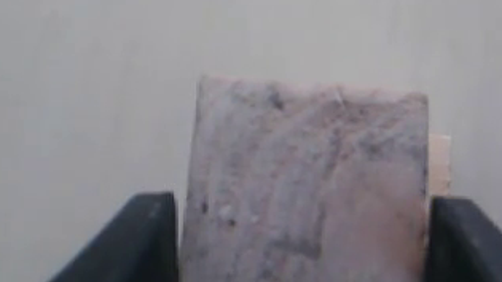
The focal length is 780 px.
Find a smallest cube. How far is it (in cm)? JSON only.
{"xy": [306, 217], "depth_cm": 10.6}
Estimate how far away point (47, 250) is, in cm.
37.4
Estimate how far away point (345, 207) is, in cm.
11.6
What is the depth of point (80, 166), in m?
0.384
